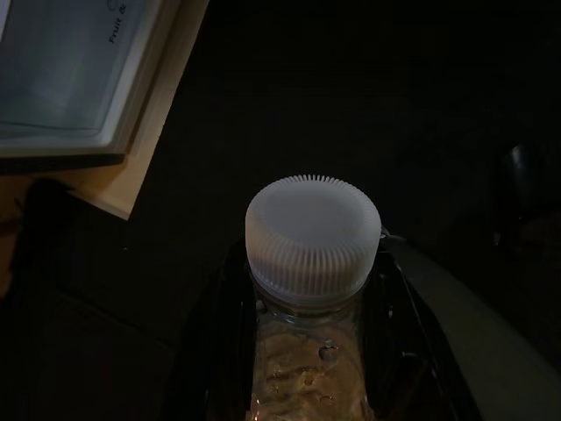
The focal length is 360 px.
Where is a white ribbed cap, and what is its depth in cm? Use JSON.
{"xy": [312, 225], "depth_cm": 7.2}
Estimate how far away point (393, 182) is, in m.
0.57
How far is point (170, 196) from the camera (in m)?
0.58
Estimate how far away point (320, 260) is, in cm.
6.8
